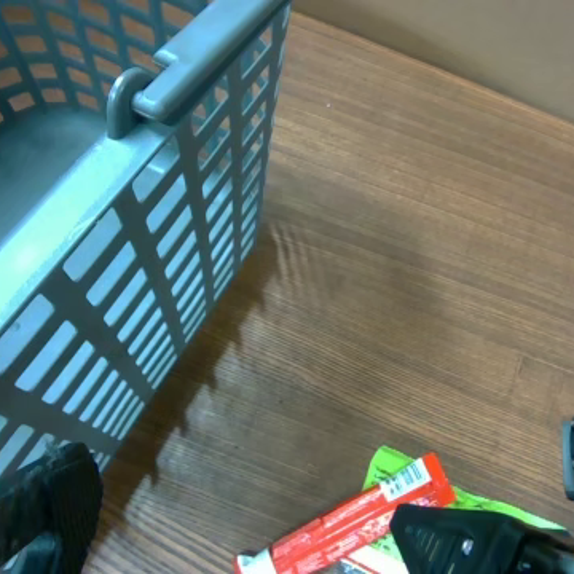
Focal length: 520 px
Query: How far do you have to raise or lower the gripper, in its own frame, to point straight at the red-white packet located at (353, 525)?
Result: down: 21.5 centimetres
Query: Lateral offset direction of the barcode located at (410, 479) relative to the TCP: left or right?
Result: right
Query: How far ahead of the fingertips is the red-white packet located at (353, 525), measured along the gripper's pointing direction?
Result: approx. 16.3 centimetres
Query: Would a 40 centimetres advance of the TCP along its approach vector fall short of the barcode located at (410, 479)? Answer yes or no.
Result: no
